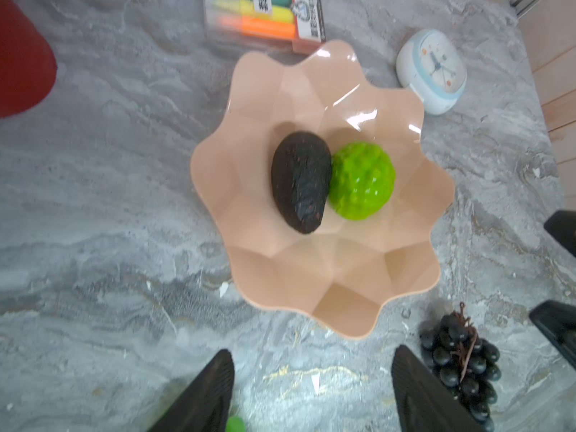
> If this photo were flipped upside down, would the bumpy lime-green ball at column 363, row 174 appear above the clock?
Yes
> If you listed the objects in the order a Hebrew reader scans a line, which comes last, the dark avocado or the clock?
The dark avocado
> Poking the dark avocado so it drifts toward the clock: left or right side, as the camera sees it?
Left
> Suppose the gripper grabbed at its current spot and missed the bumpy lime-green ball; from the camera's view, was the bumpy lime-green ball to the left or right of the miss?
Right
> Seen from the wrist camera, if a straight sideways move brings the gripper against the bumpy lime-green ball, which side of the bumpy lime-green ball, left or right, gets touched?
Left
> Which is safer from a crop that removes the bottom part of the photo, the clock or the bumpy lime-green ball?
The clock
